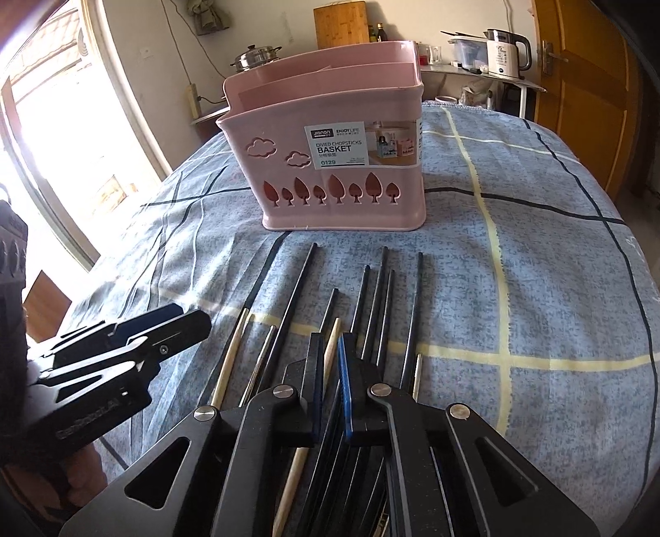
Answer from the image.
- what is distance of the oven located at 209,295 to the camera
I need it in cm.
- I can't spot any oven.
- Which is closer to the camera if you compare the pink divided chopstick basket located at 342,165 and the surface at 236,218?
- The pink divided chopstick basket located at 342,165, by the look of it.
